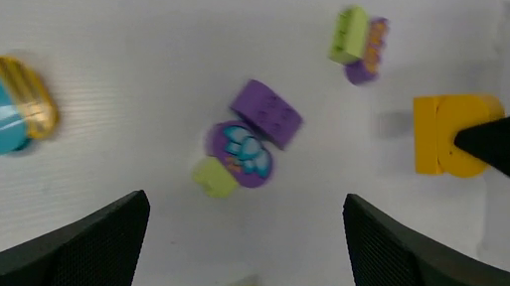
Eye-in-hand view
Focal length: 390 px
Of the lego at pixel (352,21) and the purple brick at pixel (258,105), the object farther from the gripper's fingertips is the lego.
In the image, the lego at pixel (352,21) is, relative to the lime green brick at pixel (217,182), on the right.
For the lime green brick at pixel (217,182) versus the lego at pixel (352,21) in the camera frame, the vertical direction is down.
